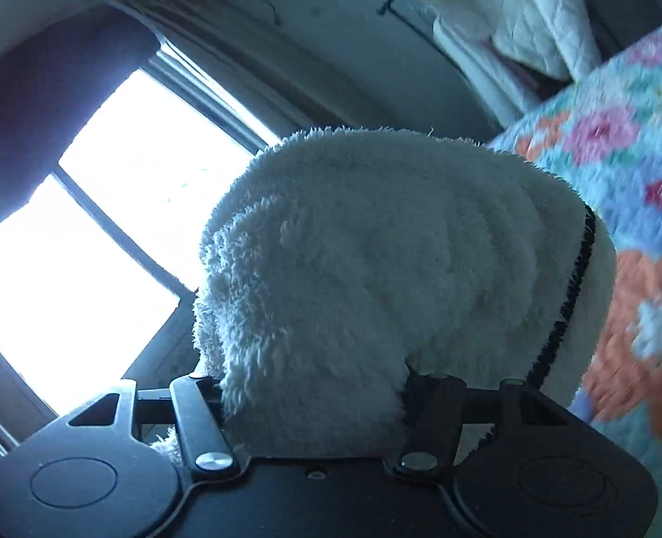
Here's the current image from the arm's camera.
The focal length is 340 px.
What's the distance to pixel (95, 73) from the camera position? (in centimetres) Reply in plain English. From the viewpoint of this photo, pixel (95, 73) is 105.5 cm away.
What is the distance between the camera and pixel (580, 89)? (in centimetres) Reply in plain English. The depth of pixel (580, 89) is 50.1 cm.
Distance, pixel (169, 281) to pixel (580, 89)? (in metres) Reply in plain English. The estimated distance from pixel (580, 89) to pixel (169, 281) is 1.349 m.
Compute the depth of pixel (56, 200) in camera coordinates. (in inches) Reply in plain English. From the lens, pixel (56, 200) is about 43.7 in away.
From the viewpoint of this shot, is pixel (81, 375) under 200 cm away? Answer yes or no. yes
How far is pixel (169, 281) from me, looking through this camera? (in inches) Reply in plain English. The estimated depth of pixel (169, 281) from the camera is 45.9 in.
